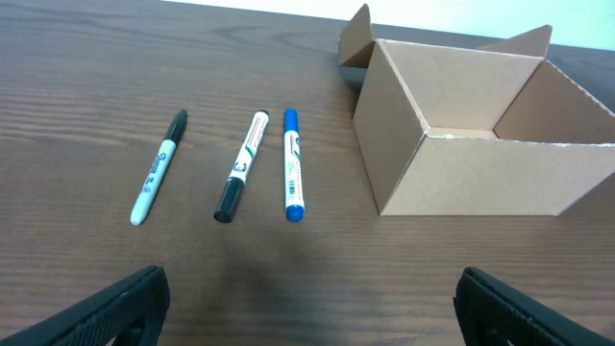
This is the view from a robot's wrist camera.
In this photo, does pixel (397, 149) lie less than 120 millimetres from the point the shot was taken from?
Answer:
Nope.
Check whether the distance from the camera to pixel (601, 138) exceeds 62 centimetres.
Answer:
Nope.
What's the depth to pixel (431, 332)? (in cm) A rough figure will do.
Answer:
About 22 centimetres.
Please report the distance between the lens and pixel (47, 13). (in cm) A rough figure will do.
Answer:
About 43 centimetres.
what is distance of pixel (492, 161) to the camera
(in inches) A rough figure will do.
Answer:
About 9 inches.
